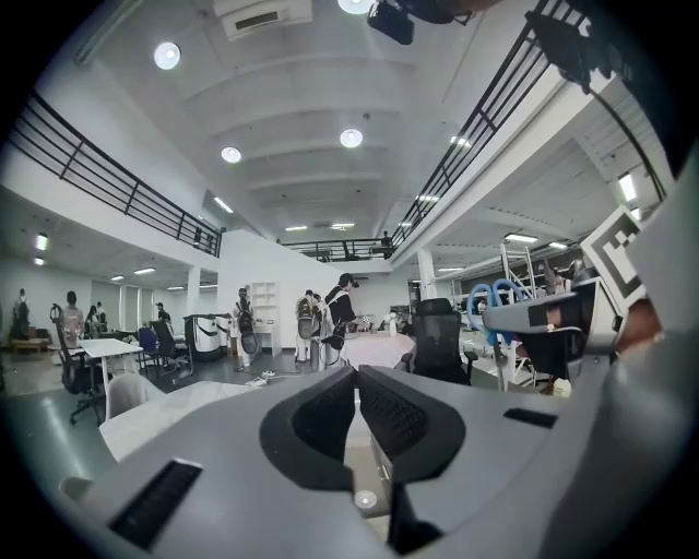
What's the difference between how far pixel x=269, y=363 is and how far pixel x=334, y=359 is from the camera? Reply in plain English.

Around 1.29 m deeper.

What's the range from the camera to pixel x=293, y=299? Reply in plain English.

I'd say 4.13 m.

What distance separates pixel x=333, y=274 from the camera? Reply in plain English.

Roughly 4.39 m.

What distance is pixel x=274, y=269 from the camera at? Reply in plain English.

It's roughly 4.18 m from the lens.

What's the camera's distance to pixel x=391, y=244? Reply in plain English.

Close to 5.91 m.

